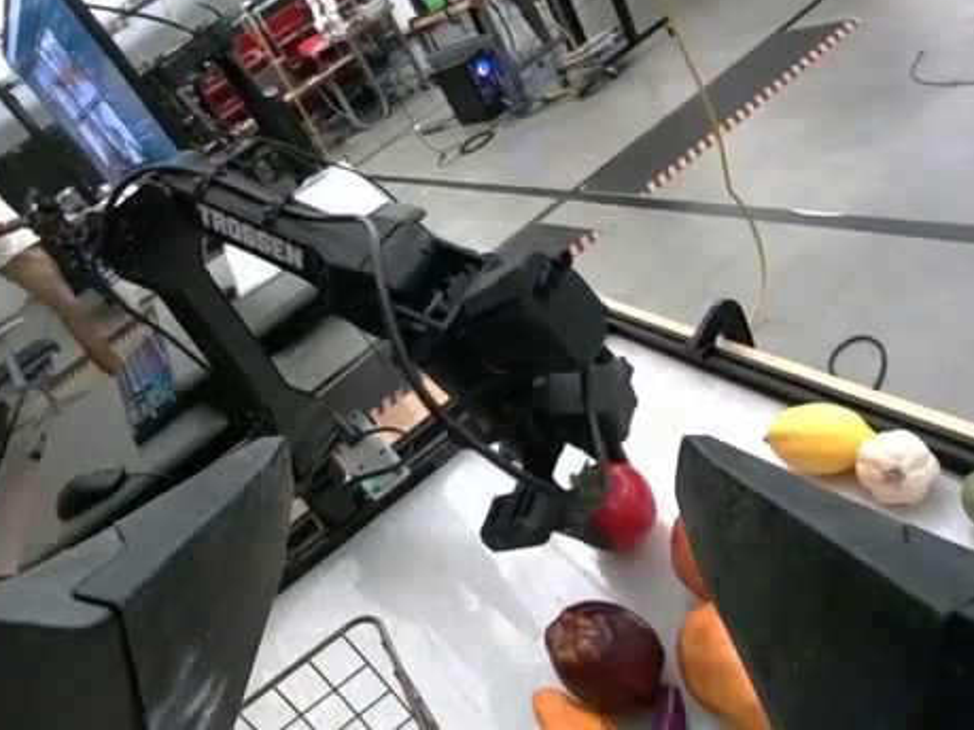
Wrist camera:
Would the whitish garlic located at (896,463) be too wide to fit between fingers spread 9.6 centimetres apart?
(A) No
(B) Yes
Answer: (A)
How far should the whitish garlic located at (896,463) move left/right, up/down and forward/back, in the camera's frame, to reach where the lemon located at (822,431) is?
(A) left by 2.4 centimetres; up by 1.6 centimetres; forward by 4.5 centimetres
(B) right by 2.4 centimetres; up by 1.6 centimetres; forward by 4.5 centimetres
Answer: (A)
